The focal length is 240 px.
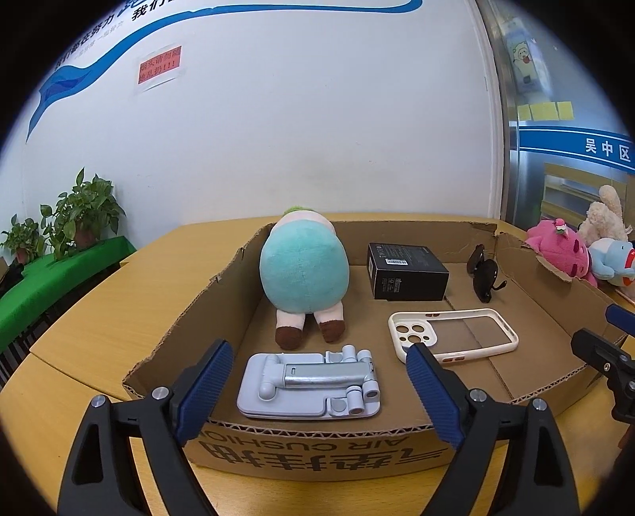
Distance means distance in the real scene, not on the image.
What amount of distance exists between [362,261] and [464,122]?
0.814m

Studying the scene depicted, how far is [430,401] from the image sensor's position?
78mm

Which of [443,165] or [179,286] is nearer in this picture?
[179,286]

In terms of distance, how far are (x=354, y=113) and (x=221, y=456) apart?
2.988 feet

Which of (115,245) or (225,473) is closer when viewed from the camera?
(225,473)

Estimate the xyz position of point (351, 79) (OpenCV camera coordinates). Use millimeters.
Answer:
(112, -679, 648)

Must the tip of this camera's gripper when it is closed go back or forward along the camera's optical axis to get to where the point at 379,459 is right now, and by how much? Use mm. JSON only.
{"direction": "back", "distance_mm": 39}

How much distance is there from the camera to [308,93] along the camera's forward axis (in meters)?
0.673

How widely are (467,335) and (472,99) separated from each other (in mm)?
988

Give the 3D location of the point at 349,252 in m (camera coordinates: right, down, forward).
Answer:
(0.050, -0.036, 0.402)

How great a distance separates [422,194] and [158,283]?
34.69 inches

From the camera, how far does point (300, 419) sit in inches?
6.02

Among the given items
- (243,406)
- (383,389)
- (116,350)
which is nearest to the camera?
(243,406)

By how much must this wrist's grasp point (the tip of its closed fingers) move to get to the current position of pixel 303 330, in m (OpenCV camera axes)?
(-0.017, 0.025, 0.122)

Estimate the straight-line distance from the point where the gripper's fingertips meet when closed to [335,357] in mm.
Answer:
73

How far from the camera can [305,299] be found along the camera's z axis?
0.763ft

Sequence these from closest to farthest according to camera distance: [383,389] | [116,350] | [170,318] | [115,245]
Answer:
1. [383,389]
2. [116,350]
3. [170,318]
4. [115,245]

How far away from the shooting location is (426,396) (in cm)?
8.3

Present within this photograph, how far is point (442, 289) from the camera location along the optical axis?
0.293m

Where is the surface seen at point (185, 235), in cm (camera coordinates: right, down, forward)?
(-43.5, -12.6, 70.2)

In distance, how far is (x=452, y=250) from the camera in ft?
1.310

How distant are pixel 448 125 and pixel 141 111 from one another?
124.4 cm

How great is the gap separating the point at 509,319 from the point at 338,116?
784 millimetres

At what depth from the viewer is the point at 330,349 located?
0.228 metres

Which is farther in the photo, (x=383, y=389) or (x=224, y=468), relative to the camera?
(x=383, y=389)

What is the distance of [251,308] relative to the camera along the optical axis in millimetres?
278

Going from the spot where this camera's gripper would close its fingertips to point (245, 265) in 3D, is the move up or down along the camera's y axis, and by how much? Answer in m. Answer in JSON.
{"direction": "up", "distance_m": 0.044}
